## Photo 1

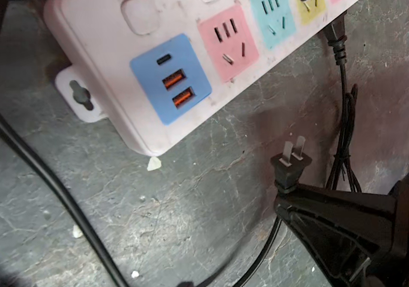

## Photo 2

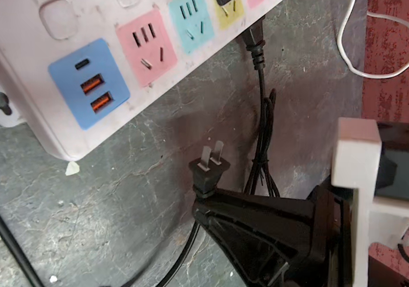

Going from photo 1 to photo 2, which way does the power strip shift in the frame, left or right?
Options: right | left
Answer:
left
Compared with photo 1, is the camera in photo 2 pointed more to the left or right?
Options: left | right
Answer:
right
